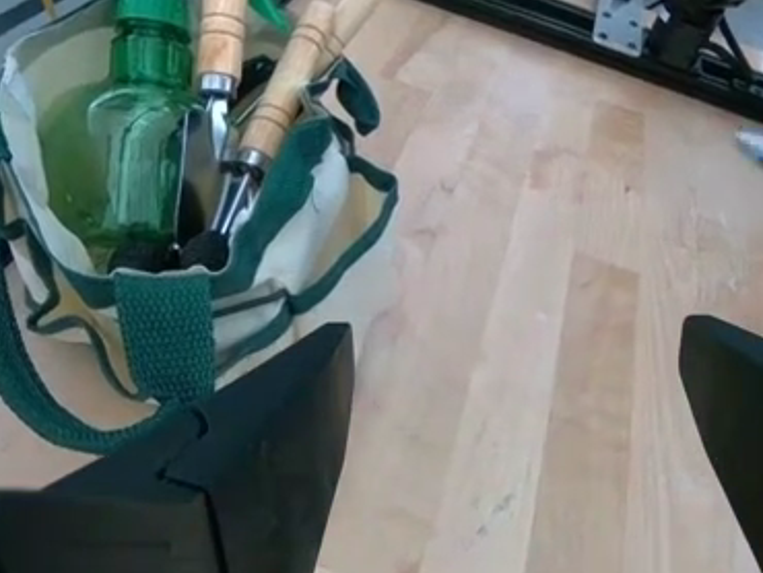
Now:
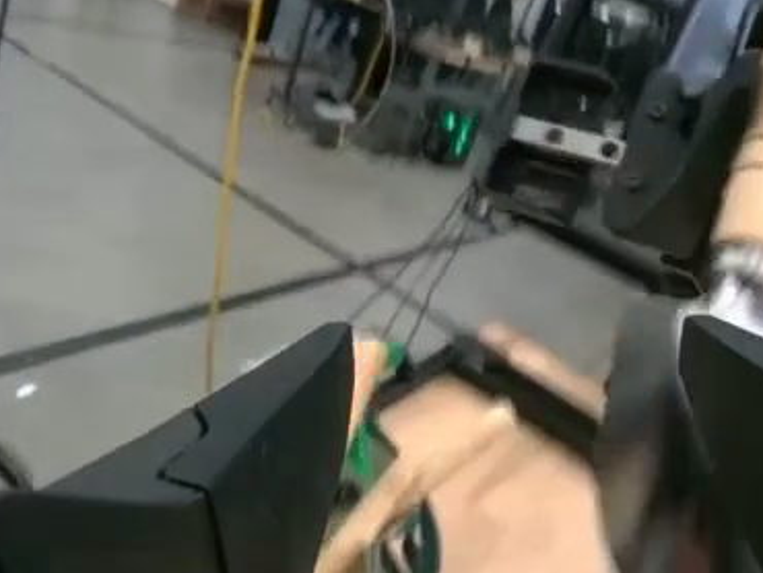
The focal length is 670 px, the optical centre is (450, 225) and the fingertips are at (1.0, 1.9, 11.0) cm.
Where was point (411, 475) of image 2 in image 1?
[320, 29]
